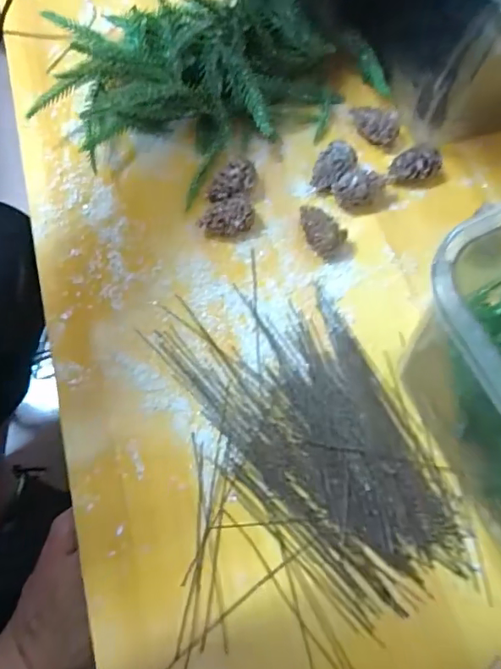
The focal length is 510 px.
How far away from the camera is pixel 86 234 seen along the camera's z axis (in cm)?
31.9

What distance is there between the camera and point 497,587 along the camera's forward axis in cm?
28.3

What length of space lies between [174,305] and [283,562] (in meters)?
0.15

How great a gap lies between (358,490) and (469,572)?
6.7 cm

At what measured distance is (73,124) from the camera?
33.5cm

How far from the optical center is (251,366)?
30.4 centimetres

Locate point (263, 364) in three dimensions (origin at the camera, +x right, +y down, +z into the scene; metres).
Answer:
(0.008, 0.014, 0.304)

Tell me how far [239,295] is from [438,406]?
0.13m

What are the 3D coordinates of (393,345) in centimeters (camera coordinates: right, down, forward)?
(8.5, 0.3, 31.0)

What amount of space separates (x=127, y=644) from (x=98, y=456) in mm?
85

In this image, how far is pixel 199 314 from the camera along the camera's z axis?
31.1 centimetres

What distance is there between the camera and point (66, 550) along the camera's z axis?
305 mm

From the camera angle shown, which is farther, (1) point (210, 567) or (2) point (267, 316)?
(2) point (267, 316)

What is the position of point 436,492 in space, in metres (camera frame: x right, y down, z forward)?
(0.098, 0.079, 0.289)

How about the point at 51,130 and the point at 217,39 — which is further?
the point at 51,130

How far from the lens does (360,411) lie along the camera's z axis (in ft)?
0.98

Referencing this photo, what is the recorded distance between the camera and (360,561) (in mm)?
285

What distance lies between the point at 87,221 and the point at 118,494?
0.16 meters

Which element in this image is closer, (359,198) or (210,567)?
(210,567)

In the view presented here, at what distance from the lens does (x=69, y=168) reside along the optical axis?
1.081 feet

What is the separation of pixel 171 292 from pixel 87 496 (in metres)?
0.12
